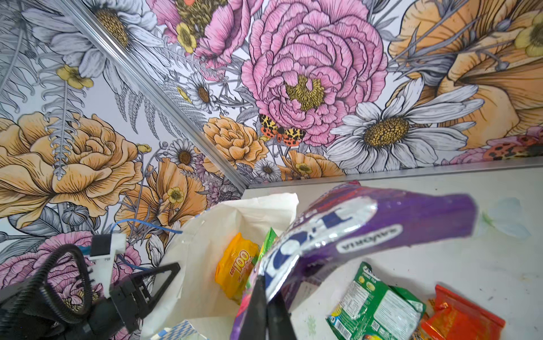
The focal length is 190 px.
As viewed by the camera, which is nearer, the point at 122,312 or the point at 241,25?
the point at 122,312

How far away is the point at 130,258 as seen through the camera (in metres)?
0.60

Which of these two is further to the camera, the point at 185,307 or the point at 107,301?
the point at 185,307

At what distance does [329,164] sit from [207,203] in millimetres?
518

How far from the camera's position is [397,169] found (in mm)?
566

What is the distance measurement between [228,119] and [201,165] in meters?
0.24

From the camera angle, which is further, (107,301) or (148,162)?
(148,162)

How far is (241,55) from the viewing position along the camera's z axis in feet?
1.58

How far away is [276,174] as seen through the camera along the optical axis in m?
0.82

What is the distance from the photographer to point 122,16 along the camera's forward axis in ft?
1.70

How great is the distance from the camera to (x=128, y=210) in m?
0.60

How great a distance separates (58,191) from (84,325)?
1.293 feet

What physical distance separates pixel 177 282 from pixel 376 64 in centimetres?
56.0

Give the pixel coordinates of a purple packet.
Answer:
(382,224)

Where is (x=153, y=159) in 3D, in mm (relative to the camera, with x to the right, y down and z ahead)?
(-395, -68, 666)

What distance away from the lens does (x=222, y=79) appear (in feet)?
1.82

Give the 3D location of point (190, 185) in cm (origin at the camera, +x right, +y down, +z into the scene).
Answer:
(-30.3, 2.1, 76.5)

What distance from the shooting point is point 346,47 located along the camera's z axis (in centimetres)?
38.6
